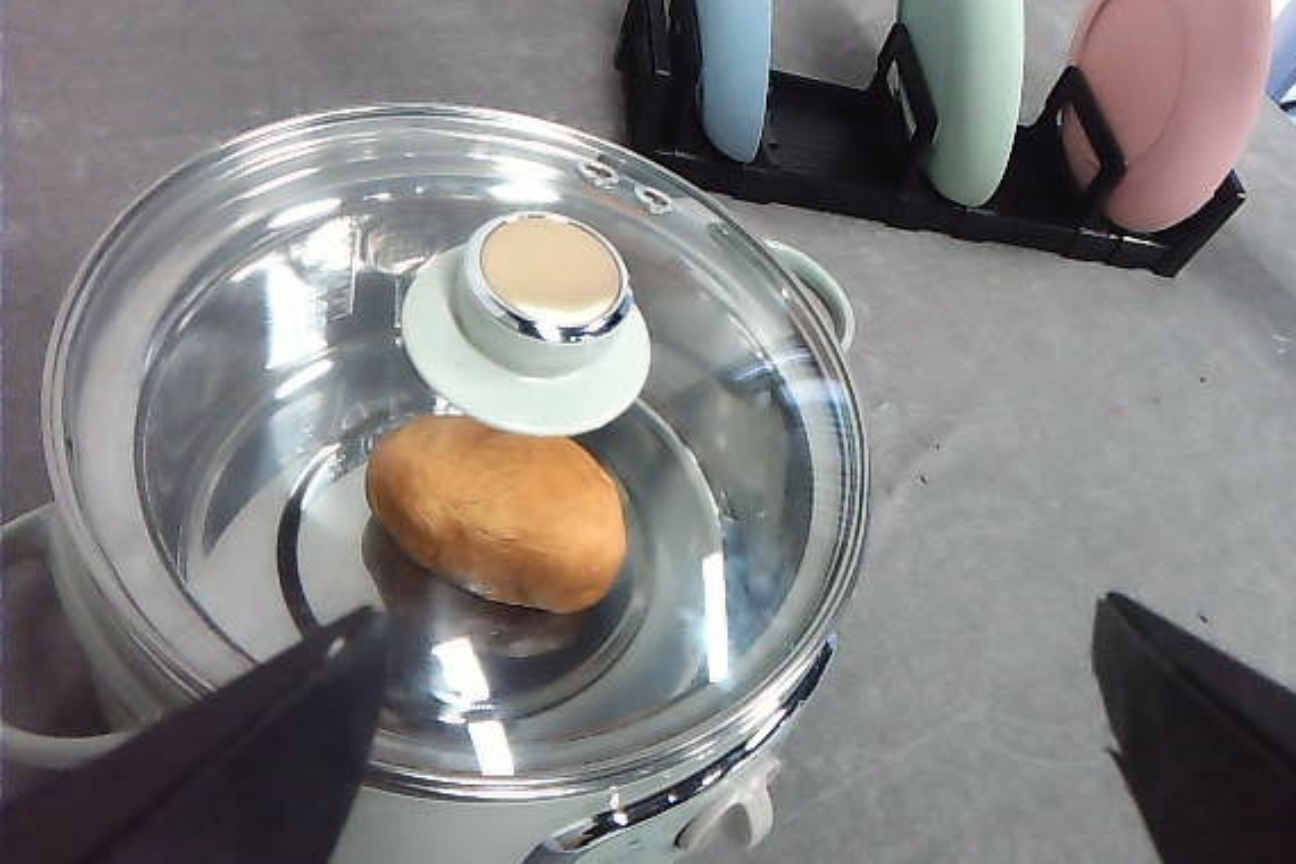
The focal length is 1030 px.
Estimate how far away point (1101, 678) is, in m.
0.12
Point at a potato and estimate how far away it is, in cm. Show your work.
Position in the image: (508, 514)
Edges: (366, 485), (627, 539)
Span in the image = √((627 − 366)² + (539 − 485)²) = 267 px
Real span ≈ 9.0 cm
Depth = focal length × real span / span in the image = 1030 × 9.0 / 267 = 34.7 cm
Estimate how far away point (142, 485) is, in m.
0.28
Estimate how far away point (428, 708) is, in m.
0.37
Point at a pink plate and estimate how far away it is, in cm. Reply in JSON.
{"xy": [1174, 37], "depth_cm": 62.3}
